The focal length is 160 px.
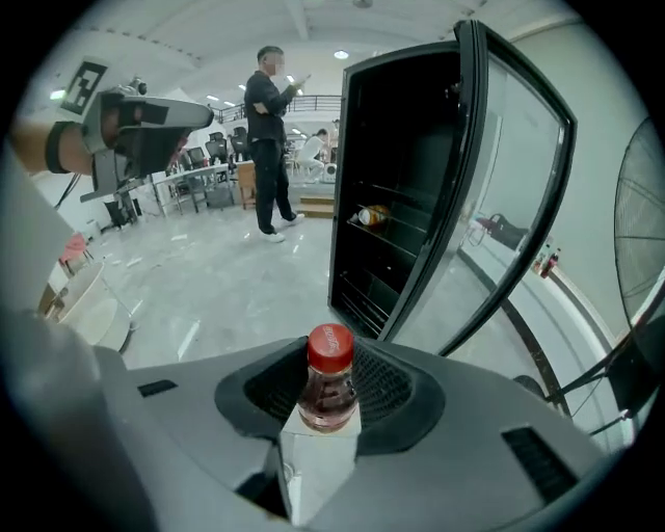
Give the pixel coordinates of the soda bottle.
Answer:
(328, 387)

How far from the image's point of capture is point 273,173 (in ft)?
4.094

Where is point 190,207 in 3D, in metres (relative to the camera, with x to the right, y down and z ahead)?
(-3.267, -1.323, 2.772)

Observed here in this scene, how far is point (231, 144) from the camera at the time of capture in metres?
2.294

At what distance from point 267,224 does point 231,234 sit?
0.575 metres

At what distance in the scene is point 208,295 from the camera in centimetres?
88.3

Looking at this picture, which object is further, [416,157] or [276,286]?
[276,286]

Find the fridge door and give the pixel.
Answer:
(500,207)

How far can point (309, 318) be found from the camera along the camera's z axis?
0.831 m

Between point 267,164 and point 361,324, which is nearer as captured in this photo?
point 361,324

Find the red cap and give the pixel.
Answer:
[330,346]

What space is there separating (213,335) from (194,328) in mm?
143

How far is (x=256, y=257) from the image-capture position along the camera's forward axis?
4.205 ft

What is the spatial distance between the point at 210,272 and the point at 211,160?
9.819ft

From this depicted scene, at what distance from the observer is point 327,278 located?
1.112 metres

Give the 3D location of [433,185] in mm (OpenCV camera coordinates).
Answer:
(383, -300, 499)

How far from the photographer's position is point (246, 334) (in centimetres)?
71.4

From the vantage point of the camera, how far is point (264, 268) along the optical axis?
1.162m

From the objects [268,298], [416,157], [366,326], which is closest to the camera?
[416,157]

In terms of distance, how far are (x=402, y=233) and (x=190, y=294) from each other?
1365 millimetres

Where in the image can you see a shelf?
[393, 235]
